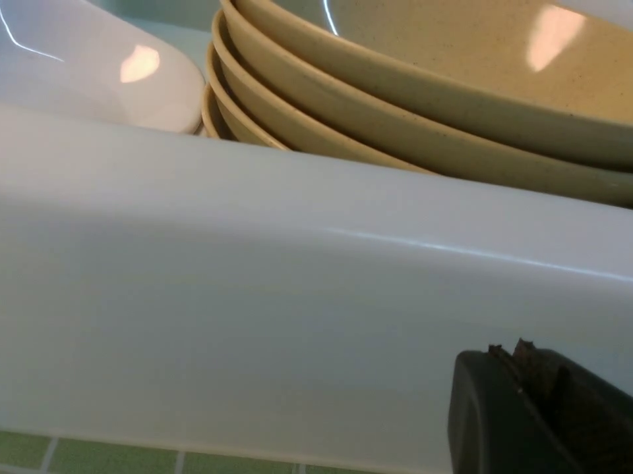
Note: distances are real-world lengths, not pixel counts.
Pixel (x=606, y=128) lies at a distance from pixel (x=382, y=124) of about 70mm.
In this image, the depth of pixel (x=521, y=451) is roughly 82mm.
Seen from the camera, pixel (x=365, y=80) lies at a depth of 194mm.
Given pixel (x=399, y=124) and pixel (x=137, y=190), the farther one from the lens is pixel (x=399, y=124).
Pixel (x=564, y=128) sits 196mm from the camera.
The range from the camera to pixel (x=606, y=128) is 195mm.
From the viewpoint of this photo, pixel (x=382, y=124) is 199mm away.
